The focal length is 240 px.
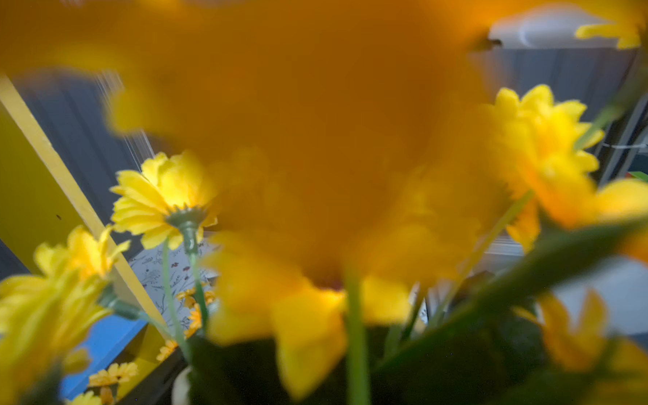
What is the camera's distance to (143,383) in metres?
0.07

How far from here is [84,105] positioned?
1.786 feet

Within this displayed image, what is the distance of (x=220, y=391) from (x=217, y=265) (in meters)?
0.03

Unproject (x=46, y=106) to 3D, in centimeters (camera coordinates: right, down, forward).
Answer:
(-55.1, -17.9, 48.8)

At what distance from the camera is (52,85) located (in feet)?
1.61

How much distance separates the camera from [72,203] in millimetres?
230

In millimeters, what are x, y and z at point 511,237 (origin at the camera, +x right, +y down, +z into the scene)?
(55, 10, 71)

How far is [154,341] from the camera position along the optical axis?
30.7 centimetres

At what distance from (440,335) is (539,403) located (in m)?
0.02

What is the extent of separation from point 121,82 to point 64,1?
16mm

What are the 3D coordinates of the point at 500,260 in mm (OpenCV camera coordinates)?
(47, 14, 65)

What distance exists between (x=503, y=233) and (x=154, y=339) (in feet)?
1.27

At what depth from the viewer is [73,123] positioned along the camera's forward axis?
531mm

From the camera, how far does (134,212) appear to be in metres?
0.12

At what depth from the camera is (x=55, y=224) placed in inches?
10.36

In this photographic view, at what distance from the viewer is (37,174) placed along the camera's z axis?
0.727 feet
